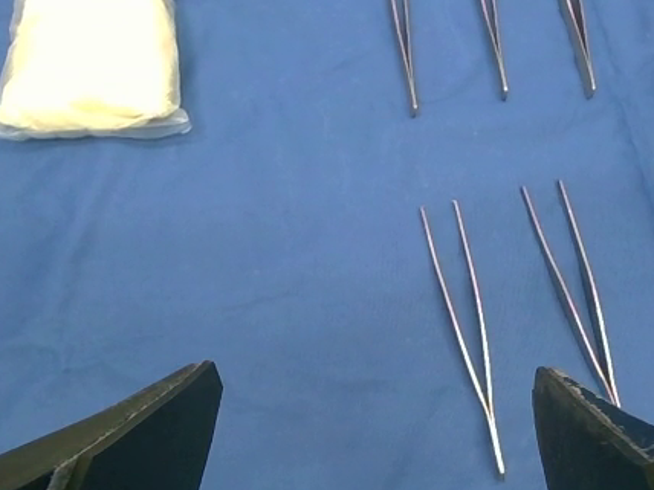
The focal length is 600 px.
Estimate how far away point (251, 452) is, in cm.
25.8
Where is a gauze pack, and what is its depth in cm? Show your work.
Location: (93, 60)
Edge pixels: (11, 29), (175, 27)
Size in pixels = √((175 − 11)² + (29 − 27)²) = 164 px
Real size ≈ 7.8 cm
Distance = focal length × real size ÷ size in pixels = 600 × 7.8 ÷ 164 = 28.5 cm
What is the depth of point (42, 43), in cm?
28.1
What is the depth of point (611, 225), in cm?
30.5
